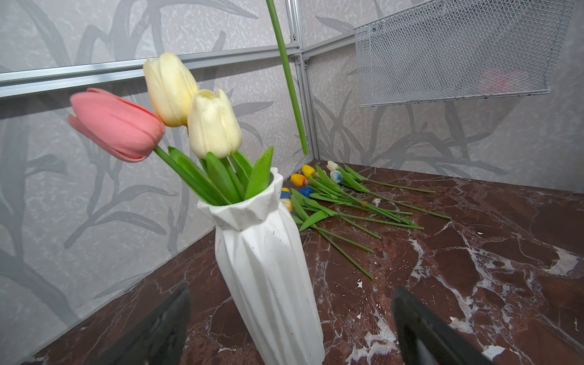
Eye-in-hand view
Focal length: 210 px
In a mirrored, selfie-style preview of this shot, which way from the pink artificial tulip at (114, 122) is the white faceted vase: right or left?
left
To grab the cream tulip at (171, 82), should the operator jog the gripper to the right or left, as seen in the camera image?
left
Which side of the image is free of the pink artificial tulip at (114, 122), right or left?
right
Reading the camera's view from left to right, is the gripper reached before the cream tulip at (171, 82)?
no
